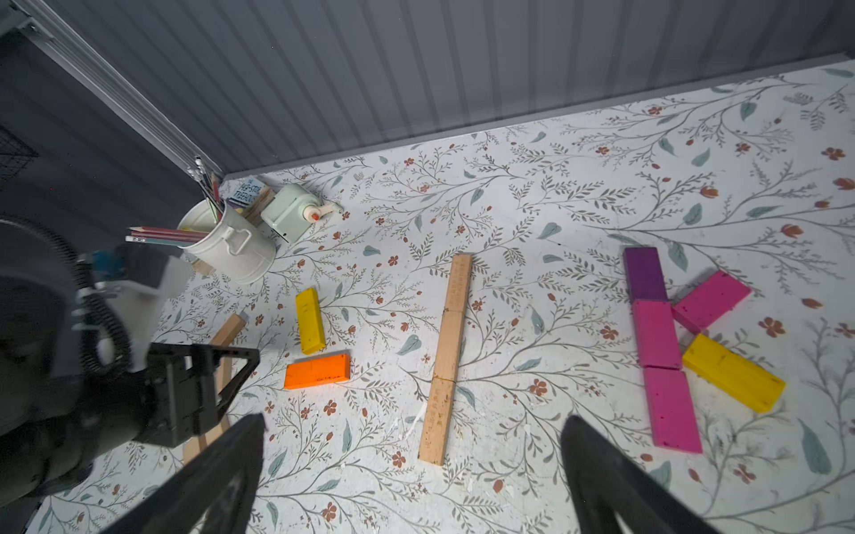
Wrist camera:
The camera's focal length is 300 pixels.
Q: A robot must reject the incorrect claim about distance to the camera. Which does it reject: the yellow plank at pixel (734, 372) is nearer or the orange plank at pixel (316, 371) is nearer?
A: The orange plank is nearer
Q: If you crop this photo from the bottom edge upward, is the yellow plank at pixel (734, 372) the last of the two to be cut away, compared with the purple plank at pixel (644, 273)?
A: No
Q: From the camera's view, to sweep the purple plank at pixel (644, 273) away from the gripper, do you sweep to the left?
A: No
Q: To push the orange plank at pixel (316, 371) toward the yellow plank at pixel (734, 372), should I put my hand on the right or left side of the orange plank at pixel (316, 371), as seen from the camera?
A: Left
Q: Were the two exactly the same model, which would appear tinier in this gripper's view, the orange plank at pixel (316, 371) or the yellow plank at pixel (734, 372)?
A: The orange plank
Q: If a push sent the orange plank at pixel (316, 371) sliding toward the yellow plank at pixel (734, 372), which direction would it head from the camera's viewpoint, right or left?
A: Right
